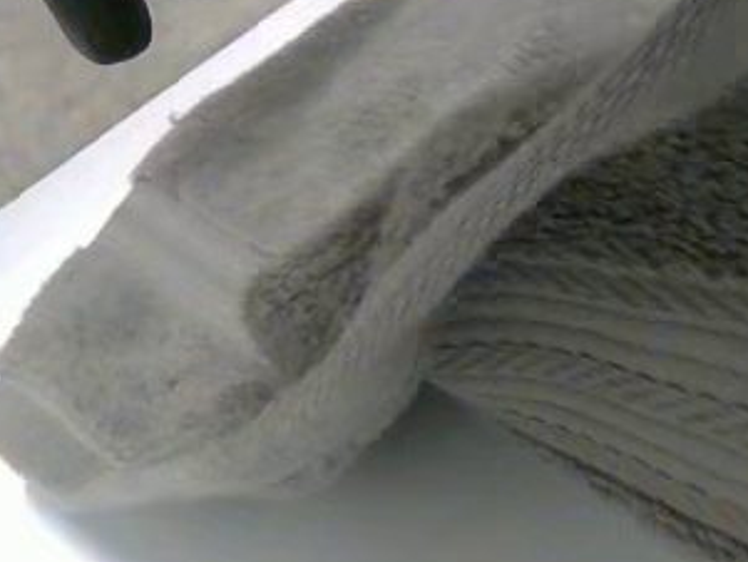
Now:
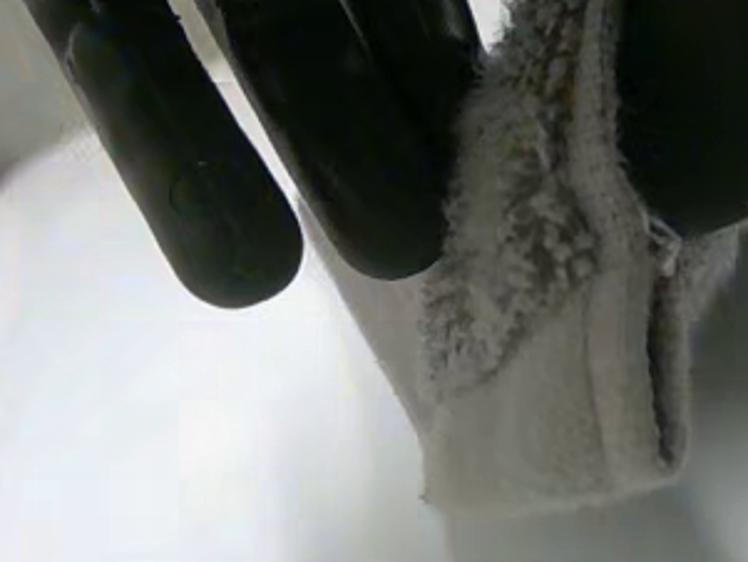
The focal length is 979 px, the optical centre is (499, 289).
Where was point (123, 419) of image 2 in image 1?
out of view
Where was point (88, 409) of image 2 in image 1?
out of view
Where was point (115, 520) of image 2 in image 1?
out of view
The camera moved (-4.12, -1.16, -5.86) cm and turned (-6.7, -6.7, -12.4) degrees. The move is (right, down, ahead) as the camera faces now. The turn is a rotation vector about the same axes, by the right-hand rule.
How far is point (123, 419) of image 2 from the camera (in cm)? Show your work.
Match in image 1: out of view, so can't triangulate
Estimated depth ≈ 38.1 cm
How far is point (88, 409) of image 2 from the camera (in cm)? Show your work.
Match in image 1: out of view, so can't triangulate
Estimated depth ≈ 39.8 cm
